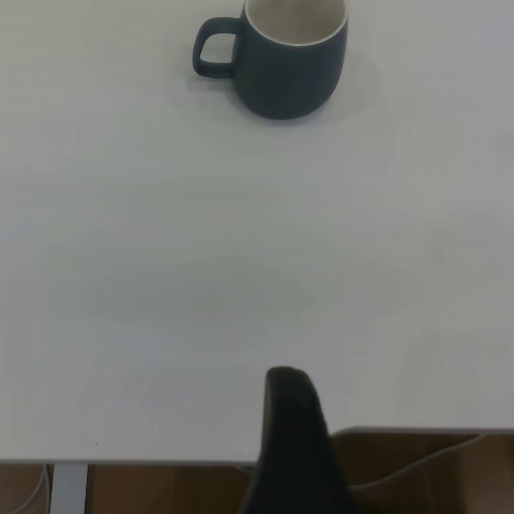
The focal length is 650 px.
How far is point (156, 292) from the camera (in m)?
0.492
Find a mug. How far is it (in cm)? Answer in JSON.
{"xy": [284, 69], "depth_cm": 50.3}
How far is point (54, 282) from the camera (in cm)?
49.7
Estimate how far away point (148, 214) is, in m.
0.520
